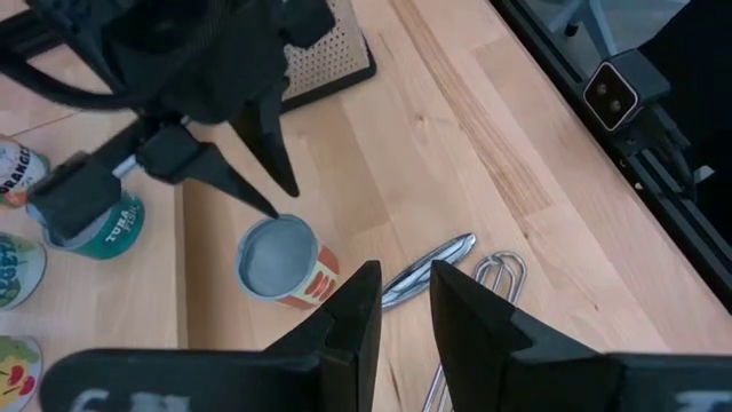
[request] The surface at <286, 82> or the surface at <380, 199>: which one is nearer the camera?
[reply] The surface at <286, 82>
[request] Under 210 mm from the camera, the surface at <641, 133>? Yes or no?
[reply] No
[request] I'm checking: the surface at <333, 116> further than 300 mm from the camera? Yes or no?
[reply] Yes
